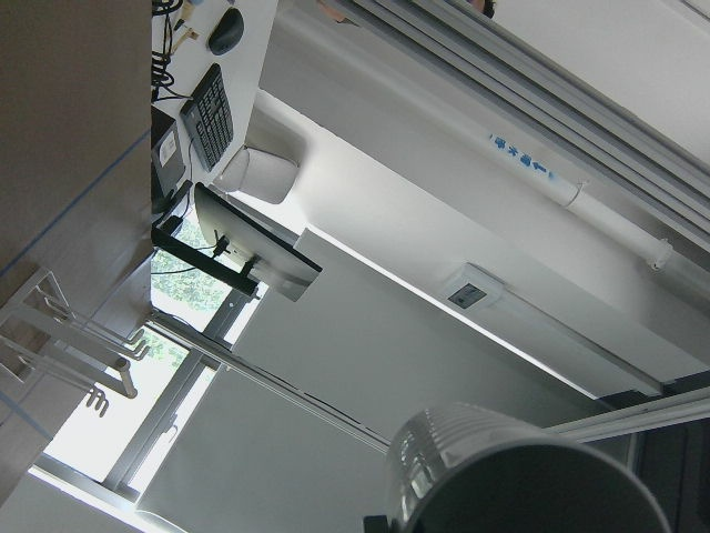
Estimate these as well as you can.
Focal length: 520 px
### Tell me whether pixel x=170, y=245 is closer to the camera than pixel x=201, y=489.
yes

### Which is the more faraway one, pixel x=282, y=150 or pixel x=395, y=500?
pixel x=282, y=150

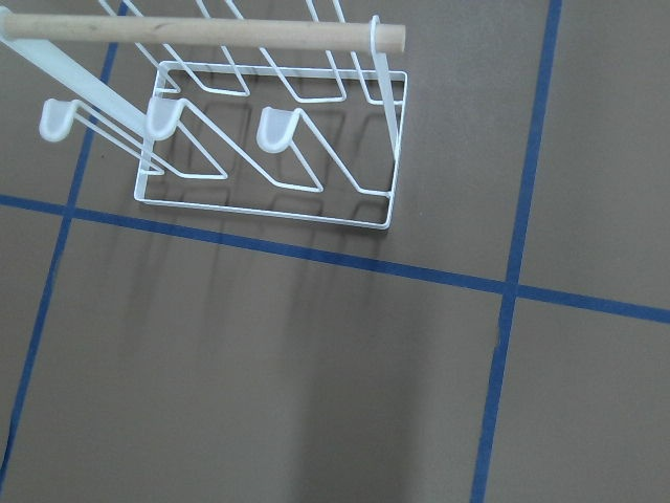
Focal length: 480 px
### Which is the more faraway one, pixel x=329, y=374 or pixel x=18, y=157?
pixel x=18, y=157

